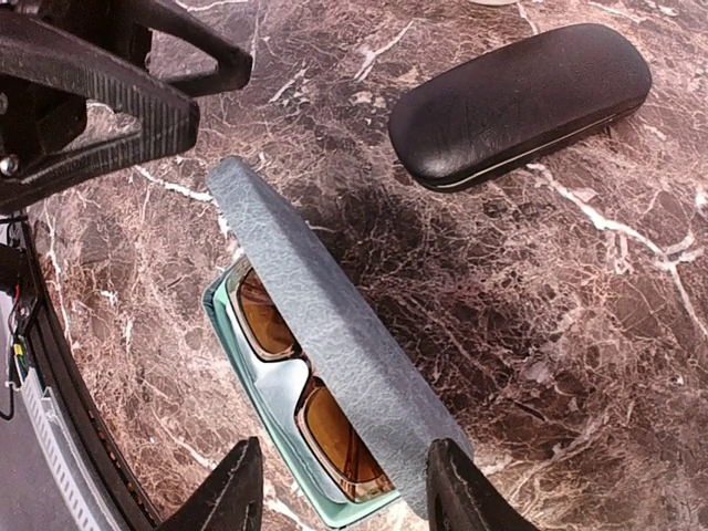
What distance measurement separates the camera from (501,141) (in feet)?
0.541

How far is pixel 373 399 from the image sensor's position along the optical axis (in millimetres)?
110

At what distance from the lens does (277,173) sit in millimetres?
252

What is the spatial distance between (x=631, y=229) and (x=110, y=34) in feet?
0.879

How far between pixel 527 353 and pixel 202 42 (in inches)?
7.91

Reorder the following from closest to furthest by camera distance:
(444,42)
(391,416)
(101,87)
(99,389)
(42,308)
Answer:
(101,87), (391,416), (444,42), (99,389), (42,308)

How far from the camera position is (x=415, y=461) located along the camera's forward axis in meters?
0.102

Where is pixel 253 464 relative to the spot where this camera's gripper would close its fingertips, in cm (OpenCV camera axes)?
(-2.4, 0.0, -0.5)

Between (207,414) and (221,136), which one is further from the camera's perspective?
(221,136)

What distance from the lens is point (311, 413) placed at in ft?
0.576

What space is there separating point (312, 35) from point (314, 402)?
28.4 centimetres

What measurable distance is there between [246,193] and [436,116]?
0.343 feet

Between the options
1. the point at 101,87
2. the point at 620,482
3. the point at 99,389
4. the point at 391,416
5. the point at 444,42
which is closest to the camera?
the point at 101,87

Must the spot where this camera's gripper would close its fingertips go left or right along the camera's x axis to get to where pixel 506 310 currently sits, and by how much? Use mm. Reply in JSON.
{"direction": "right", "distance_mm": 79}

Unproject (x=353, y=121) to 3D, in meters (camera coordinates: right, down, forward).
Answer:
(0.006, -0.096, 0.240)

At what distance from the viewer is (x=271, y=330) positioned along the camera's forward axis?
19.6 centimetres

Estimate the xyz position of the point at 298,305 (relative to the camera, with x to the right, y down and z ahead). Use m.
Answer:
(-0.015, 0.013, 0.124)

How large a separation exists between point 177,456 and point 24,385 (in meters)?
0.287

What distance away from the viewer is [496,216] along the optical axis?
0.617ft

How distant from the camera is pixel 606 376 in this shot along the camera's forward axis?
14.6 cm

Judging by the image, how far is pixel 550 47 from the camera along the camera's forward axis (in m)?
0.161

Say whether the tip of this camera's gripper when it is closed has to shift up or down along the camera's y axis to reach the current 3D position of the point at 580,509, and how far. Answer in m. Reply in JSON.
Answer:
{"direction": "down", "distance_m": 0.065}

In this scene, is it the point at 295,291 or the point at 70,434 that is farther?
the point at 70,434

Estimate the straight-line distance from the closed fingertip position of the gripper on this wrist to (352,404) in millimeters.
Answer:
21

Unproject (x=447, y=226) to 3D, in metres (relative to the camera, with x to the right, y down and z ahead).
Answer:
(0.055, -0.021, 0.197)

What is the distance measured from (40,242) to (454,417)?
1.707ft

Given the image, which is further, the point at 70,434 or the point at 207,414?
the point at 70,434
